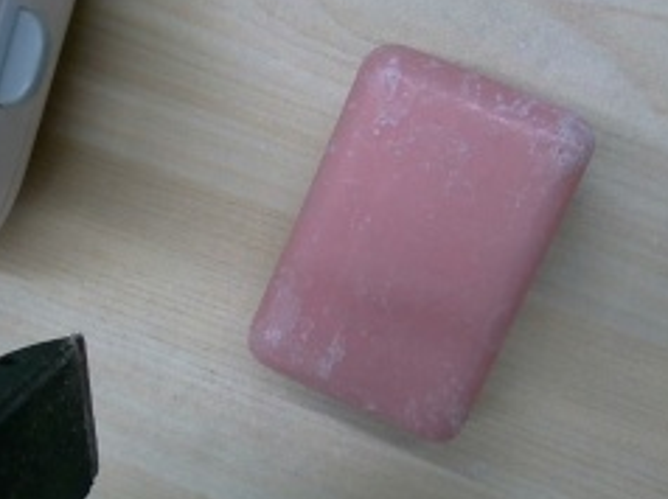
1. What does the pink soap bar at pixel (453, 163) measure lengthwise? Give it in inches. A rough figure will do. Just the number.
3
2. Do you know how wide the pink soap bar at pixel (453, 163) is? Give it in inches. A rough figure will do. Just the number.
2
